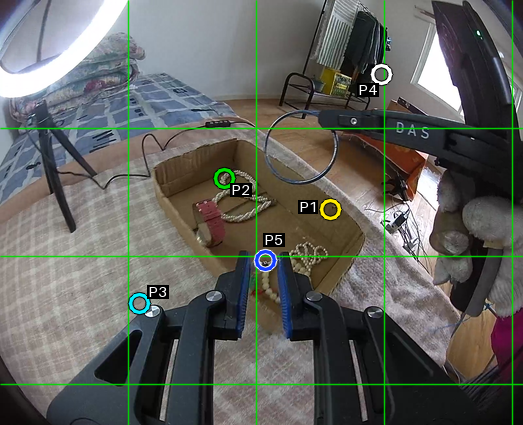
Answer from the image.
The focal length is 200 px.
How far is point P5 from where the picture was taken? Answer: Its depth is about 25.0 centimeters.
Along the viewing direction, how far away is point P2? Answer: Estimated at 33.5 centimeters.
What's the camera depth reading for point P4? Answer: 218.0 centimeters from the camera.
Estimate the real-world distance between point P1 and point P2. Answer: I'd say 17.8 centimeters.
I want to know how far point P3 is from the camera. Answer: 17.6 centimeters or so.
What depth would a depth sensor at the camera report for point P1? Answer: I'd estimate 27.5 centimeters.
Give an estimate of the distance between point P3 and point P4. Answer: approx 350.0 centimeters
